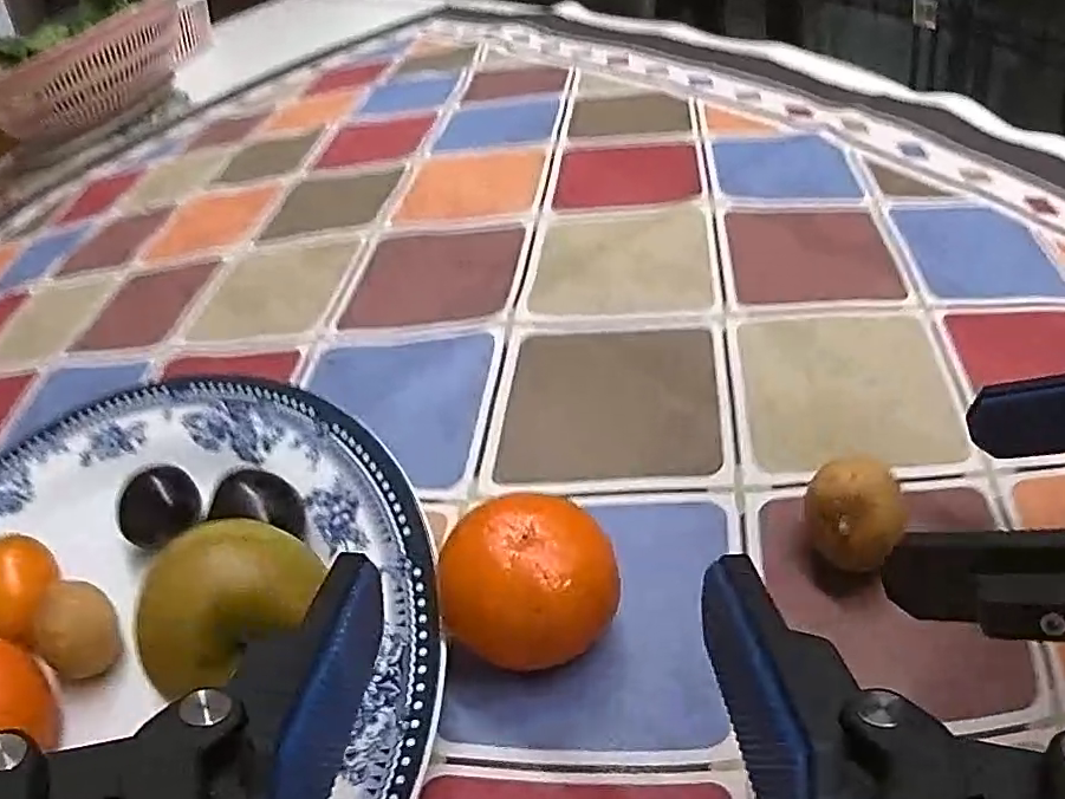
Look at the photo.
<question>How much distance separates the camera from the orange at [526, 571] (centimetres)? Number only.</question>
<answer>14.5</answer>
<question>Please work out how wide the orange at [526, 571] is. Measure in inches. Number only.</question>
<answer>1.5</answer>
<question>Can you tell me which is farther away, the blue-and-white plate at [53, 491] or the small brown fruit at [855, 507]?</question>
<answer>blue-and-white plate</answer>
